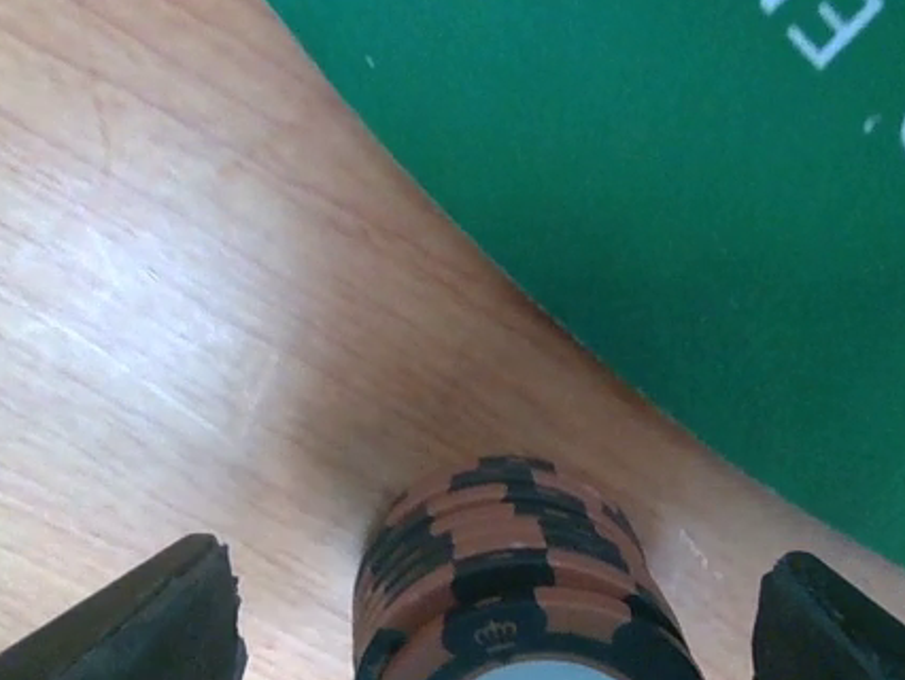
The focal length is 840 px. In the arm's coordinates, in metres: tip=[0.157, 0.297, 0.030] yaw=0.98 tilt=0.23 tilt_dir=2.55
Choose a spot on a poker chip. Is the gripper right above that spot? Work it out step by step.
Poker chip: pixel (525, 672)
Going straight down, the gripper lands at: (505, 593)
Offset right in the image ≈ 0.002 m
Offset up in the image ≈ -0.001 m
Image right, in the arm's axes = (cos(yaw), sin(yaw)) = (cos(0.98), sin(0.98)) = (0.557, 0.830)
Image up, in the arm's axes = (-sin(yaw), cos(yaw)) = (-0.830, 0.557)
Move = offset right * image right + offset up * image up = 0.002 * (0.557, 0.830) + (-0.001) * (-0.830, 0.557) = (0.002, 0.001) m
Goal = tip + move = (0.157, 0.297) + (0.002, 0.001) = (0.159, 0.298) m
Length of the move = sqrt(0.002^2 + 0.001^2) = 0.002 m
Lined up (within 0.02 m)? 0.002 < 0.02, so yes
